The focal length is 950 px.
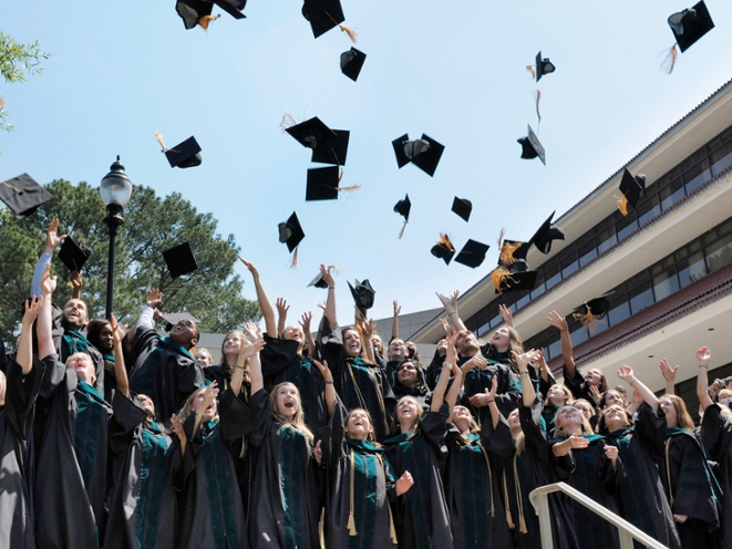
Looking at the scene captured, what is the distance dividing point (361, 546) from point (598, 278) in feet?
76.0

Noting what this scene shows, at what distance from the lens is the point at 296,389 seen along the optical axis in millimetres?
5791

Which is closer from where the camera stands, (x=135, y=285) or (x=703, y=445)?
(x=703, y=445)

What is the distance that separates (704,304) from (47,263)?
18270 millimetres

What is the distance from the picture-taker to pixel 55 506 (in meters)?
4.80

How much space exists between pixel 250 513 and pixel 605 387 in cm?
398

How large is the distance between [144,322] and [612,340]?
68.8 ft

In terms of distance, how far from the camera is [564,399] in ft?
22.7

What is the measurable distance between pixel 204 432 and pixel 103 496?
26.2 inches

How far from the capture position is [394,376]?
753cm

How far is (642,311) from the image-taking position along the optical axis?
26489 mm

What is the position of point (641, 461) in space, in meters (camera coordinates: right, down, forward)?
(1.78, 1.22, 6.37)

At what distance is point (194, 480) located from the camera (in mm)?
5281

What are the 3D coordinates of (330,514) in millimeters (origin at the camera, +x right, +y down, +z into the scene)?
(-213, 1418, 5601)

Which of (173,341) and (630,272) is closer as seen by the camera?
(173,341)

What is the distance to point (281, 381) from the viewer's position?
22.4ft

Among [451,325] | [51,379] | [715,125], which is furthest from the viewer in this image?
[715,125]

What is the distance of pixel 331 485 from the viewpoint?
5.71 m

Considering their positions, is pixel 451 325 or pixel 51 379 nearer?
pixel 51 379

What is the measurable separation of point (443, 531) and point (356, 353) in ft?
5.83

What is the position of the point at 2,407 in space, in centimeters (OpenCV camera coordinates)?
(-192, 71, 486)

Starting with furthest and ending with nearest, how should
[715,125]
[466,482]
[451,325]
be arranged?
[715,125], [451,325], [466,482]

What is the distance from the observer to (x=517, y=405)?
291 inches
